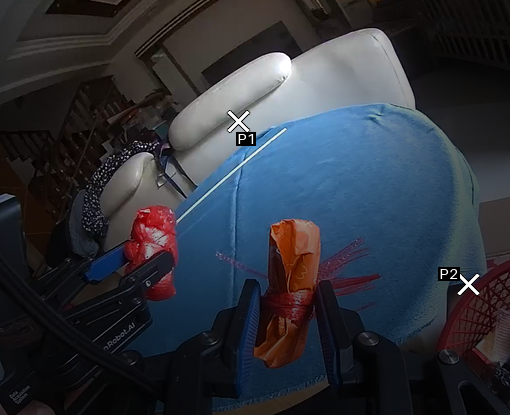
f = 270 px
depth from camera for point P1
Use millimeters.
Point P1 sits about 939 mm away.

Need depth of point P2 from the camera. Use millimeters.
That's 273 mm.

